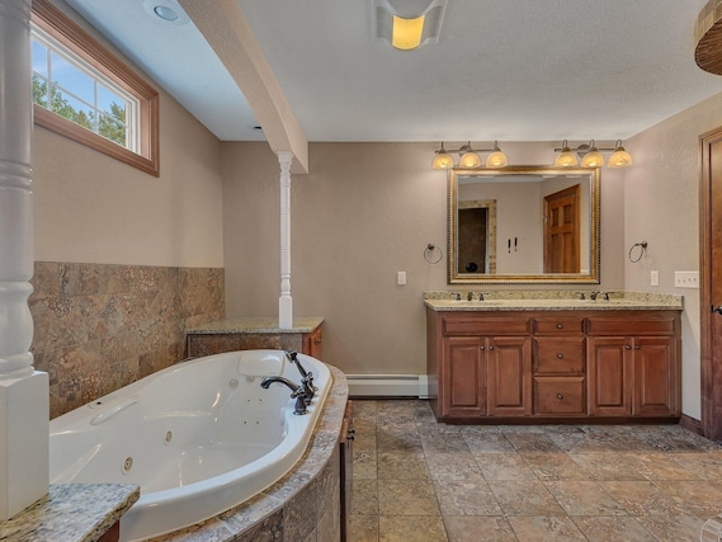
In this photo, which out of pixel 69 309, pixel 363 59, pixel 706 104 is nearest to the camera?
pixel 69 309

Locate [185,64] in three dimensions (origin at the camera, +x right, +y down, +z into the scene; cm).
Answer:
(-99, -117, 215)

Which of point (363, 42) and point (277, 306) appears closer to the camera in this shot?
point (363, 42)

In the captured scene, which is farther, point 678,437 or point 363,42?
point 678,437

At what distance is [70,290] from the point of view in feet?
5.63

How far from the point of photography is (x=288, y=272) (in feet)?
9.27

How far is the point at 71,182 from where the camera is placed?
68.5 inches

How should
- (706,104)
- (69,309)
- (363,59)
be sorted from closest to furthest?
(69,309), (363,59), (706,104)

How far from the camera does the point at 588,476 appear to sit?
2092 millimetres

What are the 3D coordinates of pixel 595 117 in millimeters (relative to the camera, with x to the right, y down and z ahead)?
(1800, -1176, 2833)

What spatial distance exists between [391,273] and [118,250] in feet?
6.83

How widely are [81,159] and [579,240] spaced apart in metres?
3.62

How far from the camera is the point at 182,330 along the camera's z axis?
2.65 m

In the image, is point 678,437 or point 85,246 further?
point 678,437

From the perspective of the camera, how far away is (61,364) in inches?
64.9

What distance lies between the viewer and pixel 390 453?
2377 mm

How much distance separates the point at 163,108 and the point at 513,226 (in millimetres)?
2870

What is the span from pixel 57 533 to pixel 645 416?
11.2 ft

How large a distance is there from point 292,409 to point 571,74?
7.96ft

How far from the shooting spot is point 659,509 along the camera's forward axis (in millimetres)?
1796

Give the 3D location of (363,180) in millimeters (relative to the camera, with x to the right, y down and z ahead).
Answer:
(26, -815, 3401)

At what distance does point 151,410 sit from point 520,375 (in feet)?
7.88

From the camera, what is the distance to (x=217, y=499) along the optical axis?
3.11 feet
